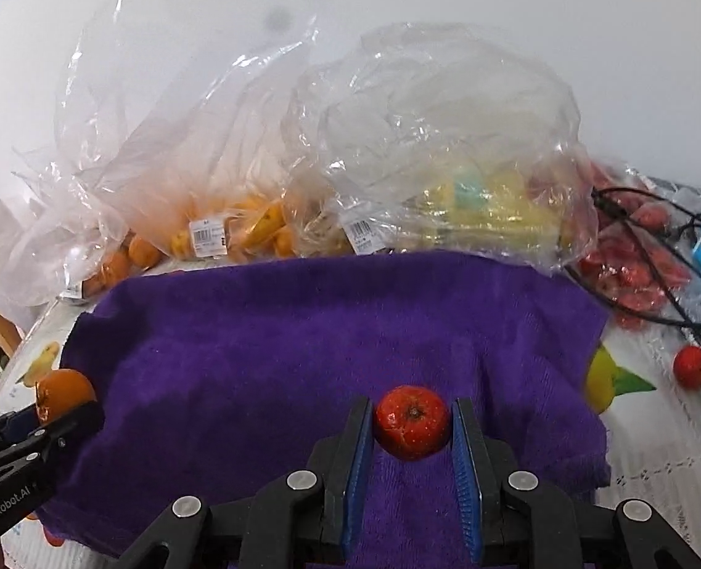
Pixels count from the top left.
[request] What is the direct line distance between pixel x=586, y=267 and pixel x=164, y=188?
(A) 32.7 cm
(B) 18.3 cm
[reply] A
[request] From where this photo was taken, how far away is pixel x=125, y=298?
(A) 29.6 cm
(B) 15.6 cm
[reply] A
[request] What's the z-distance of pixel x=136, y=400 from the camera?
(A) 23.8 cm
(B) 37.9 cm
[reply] A
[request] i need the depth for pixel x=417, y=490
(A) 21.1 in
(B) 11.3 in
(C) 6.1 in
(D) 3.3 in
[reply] C
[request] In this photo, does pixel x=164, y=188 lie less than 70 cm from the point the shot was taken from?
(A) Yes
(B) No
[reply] A
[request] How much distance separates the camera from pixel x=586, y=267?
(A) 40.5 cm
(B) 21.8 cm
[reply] B
